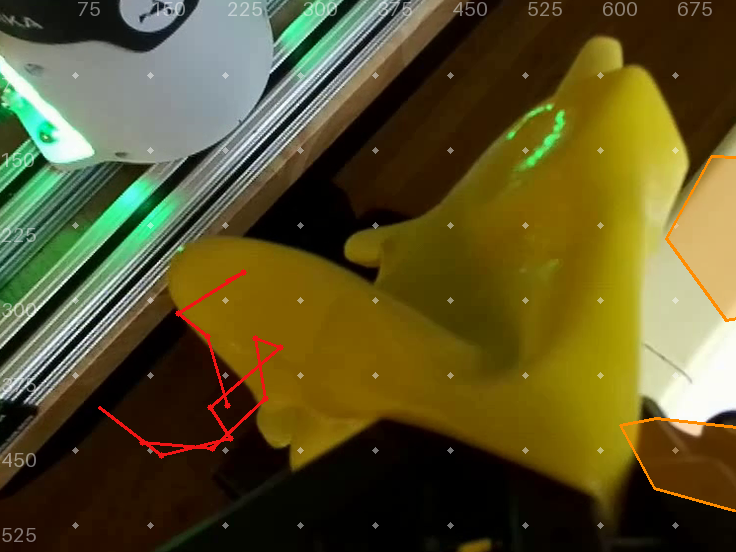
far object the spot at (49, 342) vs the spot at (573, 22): The spot at (573, 22).
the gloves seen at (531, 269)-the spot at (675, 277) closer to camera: The gloves seen at (531, 269).
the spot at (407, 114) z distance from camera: 1369 millimetres.
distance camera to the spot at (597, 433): 105 millimetres.
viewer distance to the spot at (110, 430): 1254 millimetres.
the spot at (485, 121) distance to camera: 1350 millimetres.
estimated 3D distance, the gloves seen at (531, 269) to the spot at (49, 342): 374 millimetres.
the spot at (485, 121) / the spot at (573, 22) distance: 270 millimetres.
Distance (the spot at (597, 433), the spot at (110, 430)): 1267 millimetres.
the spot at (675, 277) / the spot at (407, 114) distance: 1103 millimetres.
